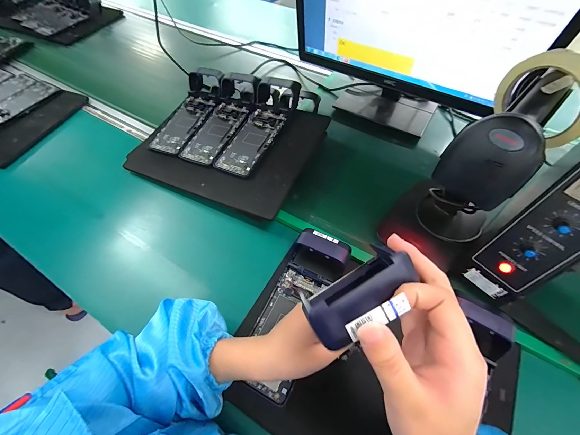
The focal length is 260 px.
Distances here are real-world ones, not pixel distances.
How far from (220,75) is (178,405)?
0.572 metres

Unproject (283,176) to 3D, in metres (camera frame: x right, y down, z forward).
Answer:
(-0.012, -0.071, 0.444)

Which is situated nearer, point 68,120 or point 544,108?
point 544,108

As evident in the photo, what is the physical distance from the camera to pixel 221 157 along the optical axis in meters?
0.475

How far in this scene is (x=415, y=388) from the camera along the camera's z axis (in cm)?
13.0

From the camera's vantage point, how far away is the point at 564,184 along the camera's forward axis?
26.1 centimetres

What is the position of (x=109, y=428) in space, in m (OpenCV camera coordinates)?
(-0.144, 0.169, 0.209)

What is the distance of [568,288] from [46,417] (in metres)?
0.610

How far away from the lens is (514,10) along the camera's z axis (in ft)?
1.147

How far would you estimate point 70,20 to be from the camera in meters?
0.864

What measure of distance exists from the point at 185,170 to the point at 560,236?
0.535m

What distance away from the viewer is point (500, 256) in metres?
0.317

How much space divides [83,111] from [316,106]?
56.4cm

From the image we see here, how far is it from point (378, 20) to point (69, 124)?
708mm

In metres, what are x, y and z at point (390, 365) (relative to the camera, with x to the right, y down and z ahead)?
(0.050, 0.075, 0.130)

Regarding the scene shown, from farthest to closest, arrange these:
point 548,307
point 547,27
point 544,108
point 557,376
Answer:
point 557,376
point 548,307
point 547,27
point 544,108

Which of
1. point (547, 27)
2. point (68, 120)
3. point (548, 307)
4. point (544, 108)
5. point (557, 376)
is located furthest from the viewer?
point (68, 120)

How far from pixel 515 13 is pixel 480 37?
0.052m

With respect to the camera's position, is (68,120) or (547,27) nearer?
(547,27)

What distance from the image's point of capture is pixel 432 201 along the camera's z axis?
433 mm

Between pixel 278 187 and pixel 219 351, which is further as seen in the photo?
pixel 278 187

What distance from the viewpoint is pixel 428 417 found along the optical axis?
13.0cm

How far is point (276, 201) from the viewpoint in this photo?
0.419 meters
